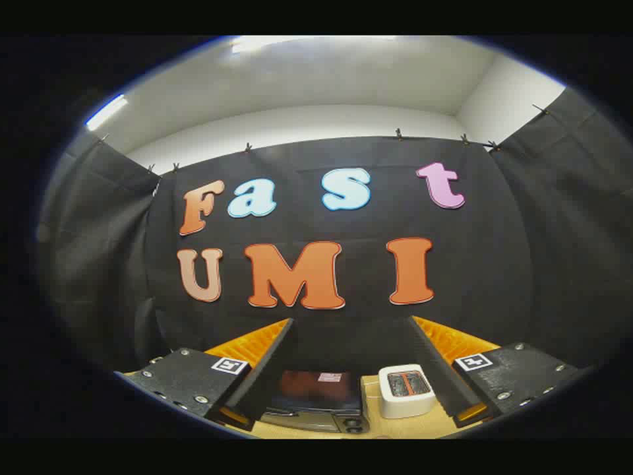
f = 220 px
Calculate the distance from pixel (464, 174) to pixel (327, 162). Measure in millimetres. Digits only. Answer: 778
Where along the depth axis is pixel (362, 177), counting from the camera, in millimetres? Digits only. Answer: 1001
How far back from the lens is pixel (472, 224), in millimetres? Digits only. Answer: 855
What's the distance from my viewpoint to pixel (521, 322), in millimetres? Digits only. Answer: 614
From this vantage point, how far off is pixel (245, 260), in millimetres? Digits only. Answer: 939
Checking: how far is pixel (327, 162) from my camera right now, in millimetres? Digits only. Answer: 1069
